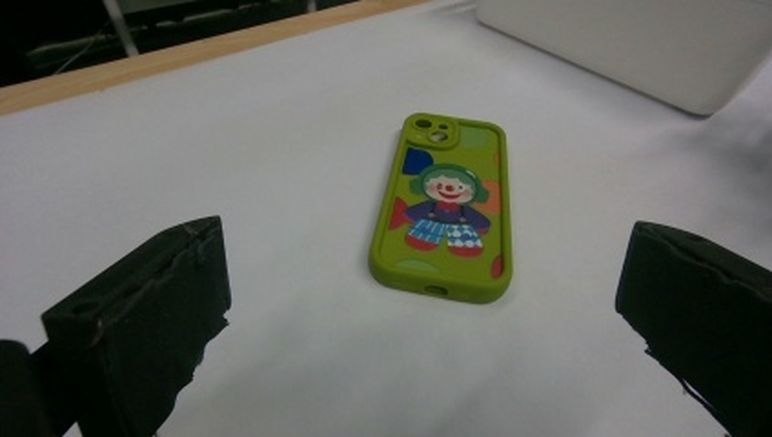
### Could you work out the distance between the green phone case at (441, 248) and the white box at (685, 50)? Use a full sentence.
The real-world distance between the green phone case at (441, 248) and the white box at (685, 50) is approximately 0.279 metres.

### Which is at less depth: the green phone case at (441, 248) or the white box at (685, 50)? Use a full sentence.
Between the white box at (685, 50) and the green phone case at (441, 248), the nearer to the camera turns out to be the green phone case.

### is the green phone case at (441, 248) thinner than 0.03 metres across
no

